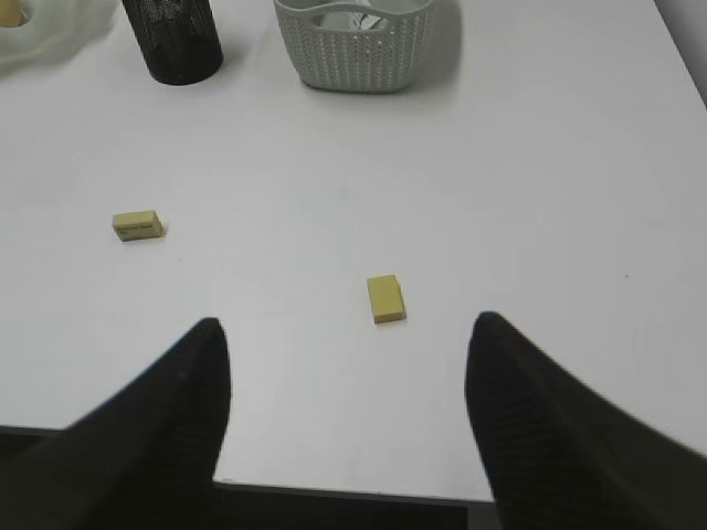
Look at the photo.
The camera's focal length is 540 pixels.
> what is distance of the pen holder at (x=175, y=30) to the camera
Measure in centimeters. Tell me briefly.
Estimated at 51.1cm.
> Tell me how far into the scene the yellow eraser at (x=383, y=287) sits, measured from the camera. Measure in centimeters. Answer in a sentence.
That's 37.8cm.
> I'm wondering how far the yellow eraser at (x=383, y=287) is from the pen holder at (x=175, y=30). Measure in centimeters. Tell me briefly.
About 32.7cm.
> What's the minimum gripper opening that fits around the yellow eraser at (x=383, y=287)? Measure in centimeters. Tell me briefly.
2.1cm, roughly.
